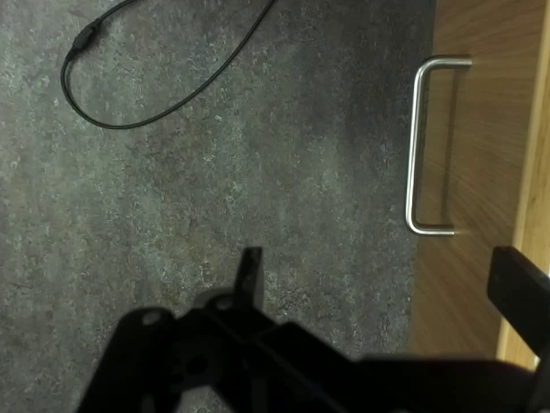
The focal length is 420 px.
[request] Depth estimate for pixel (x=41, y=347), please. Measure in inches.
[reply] around 48.8 inches
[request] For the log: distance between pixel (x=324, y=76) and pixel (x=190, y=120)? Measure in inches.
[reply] around 13.2 inches
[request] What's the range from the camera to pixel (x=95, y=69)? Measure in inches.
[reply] around 39.8 inches
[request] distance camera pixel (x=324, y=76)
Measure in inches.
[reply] around 38.4 inches
